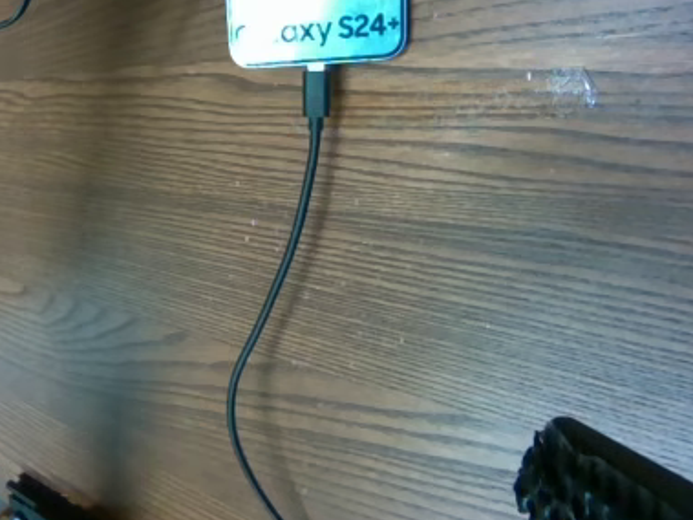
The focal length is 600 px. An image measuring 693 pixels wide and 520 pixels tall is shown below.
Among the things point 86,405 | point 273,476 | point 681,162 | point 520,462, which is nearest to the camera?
point 681,162

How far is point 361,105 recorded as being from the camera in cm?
27.1

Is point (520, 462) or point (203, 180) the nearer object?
point (520, 462)

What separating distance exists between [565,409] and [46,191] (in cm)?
35.4

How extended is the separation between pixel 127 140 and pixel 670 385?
0.30 metres

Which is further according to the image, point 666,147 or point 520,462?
point 520,462

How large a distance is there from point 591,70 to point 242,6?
0.15 m

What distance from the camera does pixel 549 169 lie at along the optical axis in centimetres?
24.2

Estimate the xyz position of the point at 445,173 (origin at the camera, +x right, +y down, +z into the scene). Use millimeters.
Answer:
(41, -37, 262)

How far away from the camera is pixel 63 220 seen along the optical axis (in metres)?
0.40

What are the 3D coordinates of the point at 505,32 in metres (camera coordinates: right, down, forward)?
(0.060, -0.087, 0.234)

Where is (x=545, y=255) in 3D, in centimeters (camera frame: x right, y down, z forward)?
(7.8, -0.2, 25.2)

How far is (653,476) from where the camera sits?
81 millimetres

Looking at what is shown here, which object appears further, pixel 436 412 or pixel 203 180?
pixel 203 180

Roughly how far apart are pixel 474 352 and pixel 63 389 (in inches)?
13.59

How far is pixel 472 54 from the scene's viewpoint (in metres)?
0.24

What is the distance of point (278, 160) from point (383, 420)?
0.14m

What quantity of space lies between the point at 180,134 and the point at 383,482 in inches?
8.65

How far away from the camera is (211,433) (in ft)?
1.26

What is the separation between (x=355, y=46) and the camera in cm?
25.4

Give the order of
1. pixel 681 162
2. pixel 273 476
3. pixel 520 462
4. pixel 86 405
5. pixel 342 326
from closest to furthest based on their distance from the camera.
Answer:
pixel 681 162 → pixel 520 462 → pixel 342 326 → pixel 273 476 → pixel 86 405

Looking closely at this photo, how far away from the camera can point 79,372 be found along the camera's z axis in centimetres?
44.2

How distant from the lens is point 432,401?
297 millimetres
